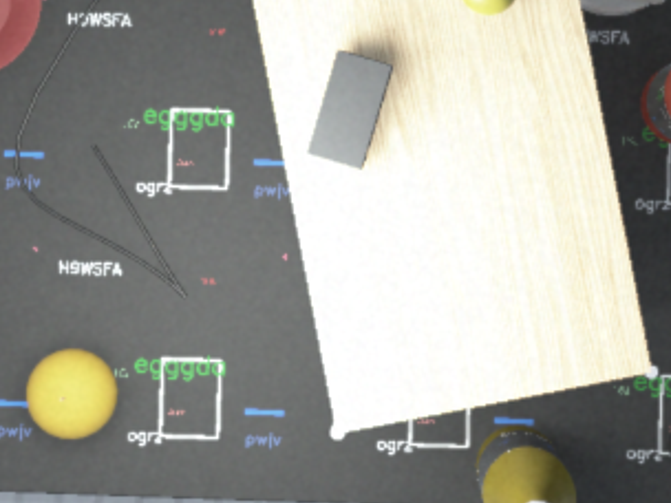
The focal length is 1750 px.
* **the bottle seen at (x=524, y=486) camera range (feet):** 5
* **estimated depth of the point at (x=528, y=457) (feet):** 5
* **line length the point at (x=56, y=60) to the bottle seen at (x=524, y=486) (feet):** 2
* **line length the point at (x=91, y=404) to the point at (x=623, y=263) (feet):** 2
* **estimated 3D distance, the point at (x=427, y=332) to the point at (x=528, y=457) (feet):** 1
